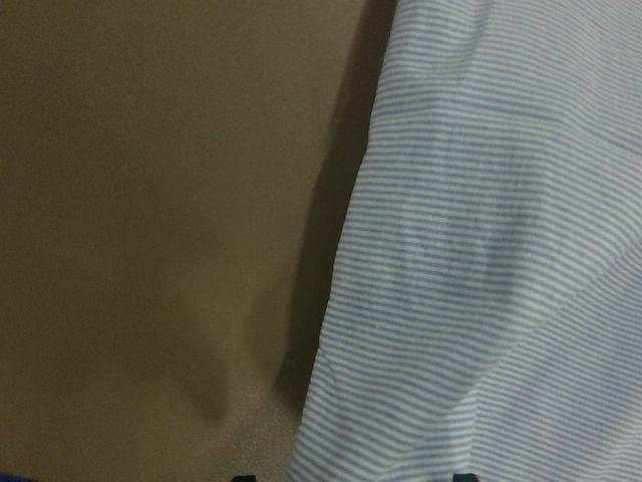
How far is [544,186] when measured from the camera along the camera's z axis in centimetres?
13.5

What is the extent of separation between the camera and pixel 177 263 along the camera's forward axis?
0.16 meters

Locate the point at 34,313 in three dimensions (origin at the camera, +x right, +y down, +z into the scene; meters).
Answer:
(-0.093, 0.023, 0.150)

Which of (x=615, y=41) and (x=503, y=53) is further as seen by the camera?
(x=615, y=41)

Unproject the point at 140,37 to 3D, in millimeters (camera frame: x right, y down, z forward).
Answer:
(-59, -68, 153)

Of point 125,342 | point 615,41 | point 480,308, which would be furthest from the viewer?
point 615,41

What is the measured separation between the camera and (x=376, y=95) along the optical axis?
0.16 metres

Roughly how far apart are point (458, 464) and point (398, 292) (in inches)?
2.14

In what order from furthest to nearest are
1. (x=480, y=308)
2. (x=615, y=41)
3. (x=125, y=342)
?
(x=615, y=41), (x=125, y=342), (x=480, y=308)

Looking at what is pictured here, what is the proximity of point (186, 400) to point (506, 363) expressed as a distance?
119 millimetres

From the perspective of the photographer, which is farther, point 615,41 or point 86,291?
point 615,41

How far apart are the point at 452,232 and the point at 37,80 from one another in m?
0.14

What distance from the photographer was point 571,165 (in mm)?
140

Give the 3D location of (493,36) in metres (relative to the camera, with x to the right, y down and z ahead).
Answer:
(0.057, -0.069, 0.155)

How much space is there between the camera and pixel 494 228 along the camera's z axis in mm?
137

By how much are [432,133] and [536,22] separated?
0.06 metres

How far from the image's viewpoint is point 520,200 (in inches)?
5.32

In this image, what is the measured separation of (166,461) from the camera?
0.16 m

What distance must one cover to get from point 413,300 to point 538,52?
94 millimetres

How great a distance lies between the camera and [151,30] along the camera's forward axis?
154 millimetres

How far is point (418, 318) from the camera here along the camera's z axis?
0.14 meters

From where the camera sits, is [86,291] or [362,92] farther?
[362,92]
